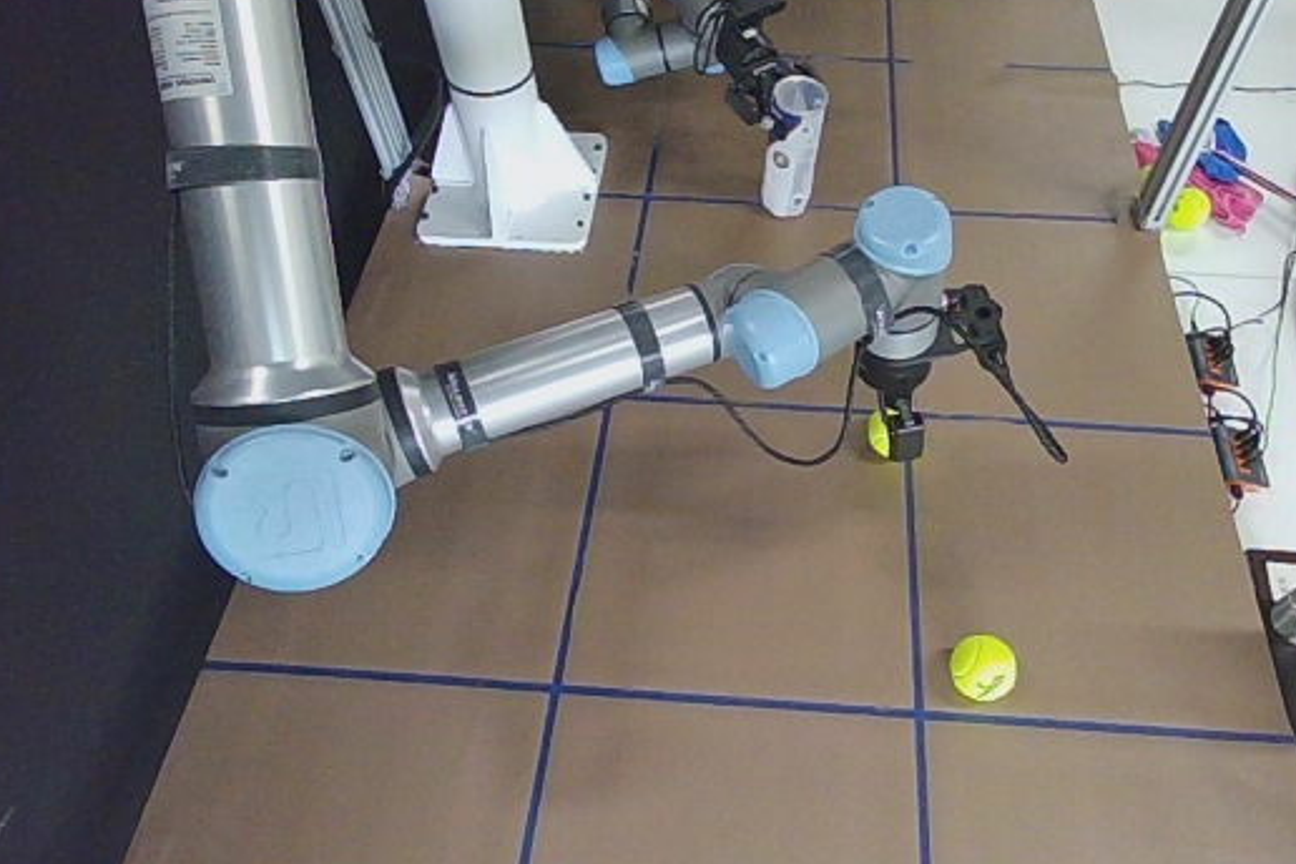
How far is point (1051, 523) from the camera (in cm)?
114.5
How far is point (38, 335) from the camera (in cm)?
85.6
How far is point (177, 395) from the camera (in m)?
0.608
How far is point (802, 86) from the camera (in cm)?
131.8
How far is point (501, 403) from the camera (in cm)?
77.3
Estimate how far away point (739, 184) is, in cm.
150.4
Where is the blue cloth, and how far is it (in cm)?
(1229, 144), 170.1 cm
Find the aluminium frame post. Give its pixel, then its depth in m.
(1194, 124), 1.282 m
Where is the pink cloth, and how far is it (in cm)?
(1236, 204), 160.2 cm
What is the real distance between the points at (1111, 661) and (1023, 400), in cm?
37.2
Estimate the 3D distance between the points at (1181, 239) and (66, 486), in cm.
160.7
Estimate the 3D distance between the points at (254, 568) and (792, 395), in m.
0.785
